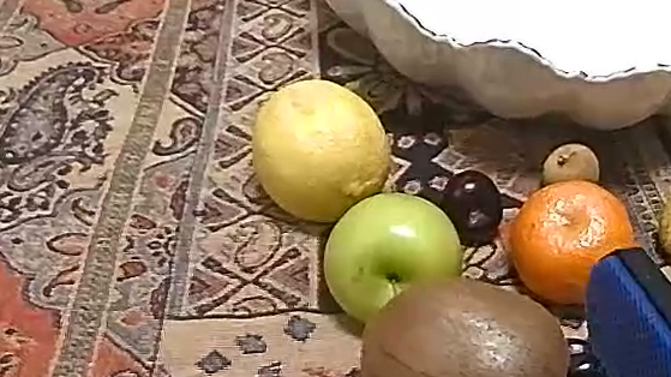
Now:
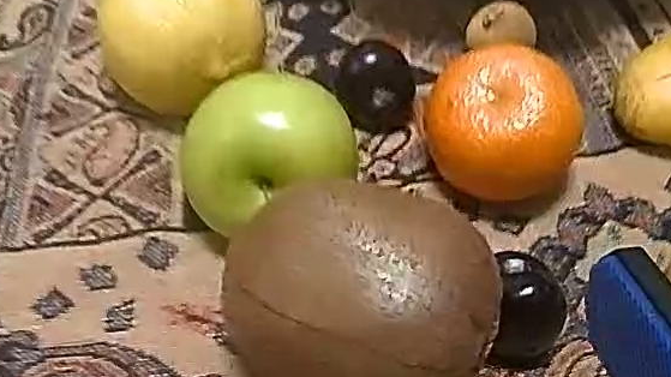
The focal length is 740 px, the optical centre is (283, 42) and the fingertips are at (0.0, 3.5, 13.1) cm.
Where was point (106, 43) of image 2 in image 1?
[260, 161]
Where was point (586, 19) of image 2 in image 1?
[641, 159]
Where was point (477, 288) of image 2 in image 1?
[555, 356]
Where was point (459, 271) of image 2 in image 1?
[543, 344]
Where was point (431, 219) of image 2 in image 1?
[523, 307]
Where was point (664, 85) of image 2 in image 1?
out of view
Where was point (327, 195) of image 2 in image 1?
[443, 287]
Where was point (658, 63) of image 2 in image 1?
out of view
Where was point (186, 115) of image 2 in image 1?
[327, 223]
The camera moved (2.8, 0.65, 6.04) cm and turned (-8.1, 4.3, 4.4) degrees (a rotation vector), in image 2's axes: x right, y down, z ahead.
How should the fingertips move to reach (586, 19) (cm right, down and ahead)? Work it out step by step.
Same point in image 1: (641, 159)
Lens distortion: too large to triangulate
Depth by eye ≈ 28.7 cm
Right of the camera ≈ 12.5 cm
Down from the camera ≈ -0.9 cm
From the fingertips = (right, down, depth) - fingertips = (12.5, -0.9, 28.7) - (0.0, 3.5, 13.1) = (12.5, -4.4, 15.6) cm
Between the fingers? no
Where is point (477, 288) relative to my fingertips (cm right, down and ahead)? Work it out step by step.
Same point in image 1: (555, 356)
Lens distortion: too large to triangulate
Depth by eye ≈ 14.1 cm
Right of the camera ≈ 3.9 cm
Down from the camera ≈ 5.0 cm
From the fingertips = (right, down, depth) - fingertips = (3.9, 5.0, 14.1) - (0.0, 3.5, 13.1) = (3.9, 1.5, 1.0) cm
Between the fingers? maybe
